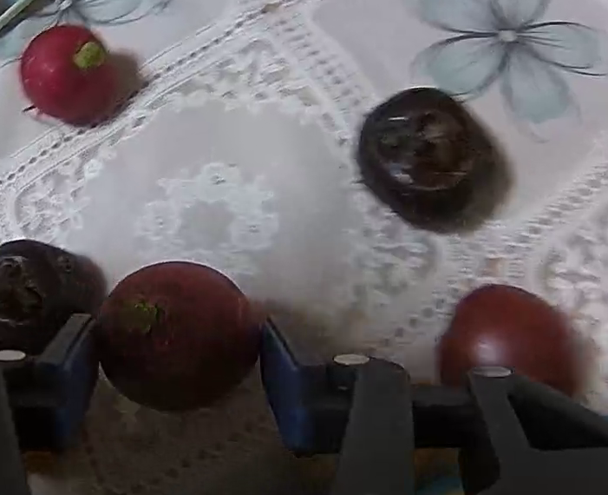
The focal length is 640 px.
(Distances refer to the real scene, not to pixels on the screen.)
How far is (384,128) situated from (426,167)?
0.02 meters

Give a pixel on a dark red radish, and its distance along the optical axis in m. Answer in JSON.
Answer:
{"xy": [178, 337], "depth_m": 0.128}

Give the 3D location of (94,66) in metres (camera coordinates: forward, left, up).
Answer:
(0.211, 0.072, 0.063)

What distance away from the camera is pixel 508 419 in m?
0.08

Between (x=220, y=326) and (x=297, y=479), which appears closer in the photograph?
(x=220, y=326)

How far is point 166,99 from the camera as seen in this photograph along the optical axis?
22.6 centimetres

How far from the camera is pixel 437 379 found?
18.6cm

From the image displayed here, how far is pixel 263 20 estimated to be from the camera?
9.27 inches

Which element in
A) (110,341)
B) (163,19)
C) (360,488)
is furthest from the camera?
(163,19)

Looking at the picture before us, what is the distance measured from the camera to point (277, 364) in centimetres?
11.8

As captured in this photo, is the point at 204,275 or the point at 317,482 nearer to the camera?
the point at 204,275

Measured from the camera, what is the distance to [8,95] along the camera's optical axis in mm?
237

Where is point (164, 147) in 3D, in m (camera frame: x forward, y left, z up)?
(0.219, 0.048, 0.035)

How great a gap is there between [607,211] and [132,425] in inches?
6.56

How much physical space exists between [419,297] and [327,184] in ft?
0.15

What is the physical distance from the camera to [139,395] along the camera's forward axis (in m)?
0.13

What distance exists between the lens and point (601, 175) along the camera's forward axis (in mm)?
209

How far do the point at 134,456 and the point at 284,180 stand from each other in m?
0.10
